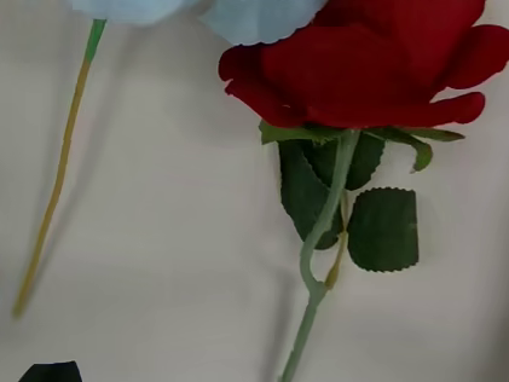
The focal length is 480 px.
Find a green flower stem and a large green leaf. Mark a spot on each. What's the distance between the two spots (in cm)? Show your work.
Green flower stem: pixel (347, 144), depth ≈ 17.1 cm
Large green leaf: pixel (380, 230), depth ≈ 18.1 cm
Offset across the image ≈ 3.6 cm
Depth offset = 18.1 - 17.1 = 1.0 cm
Straight-line distance = sqrt(offset across the image^2 + depth offset^2) = sqrt(3.6^2 + 1.0^2) = 3.7 cm
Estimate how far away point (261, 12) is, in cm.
12.6
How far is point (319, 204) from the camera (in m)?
0.191
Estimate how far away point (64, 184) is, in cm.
20.3
